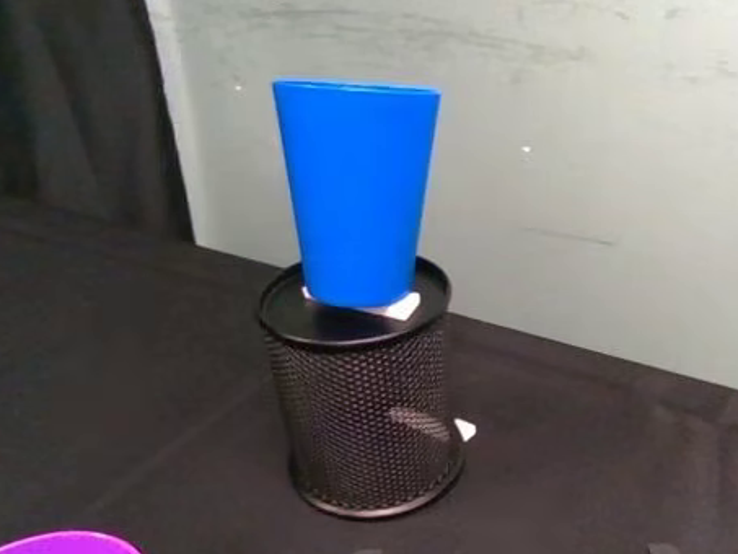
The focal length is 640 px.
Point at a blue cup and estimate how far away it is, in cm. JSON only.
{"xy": [357, 139], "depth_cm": 20.9}
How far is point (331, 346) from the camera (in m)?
0.238
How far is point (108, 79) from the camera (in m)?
0.793
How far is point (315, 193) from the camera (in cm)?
22.1
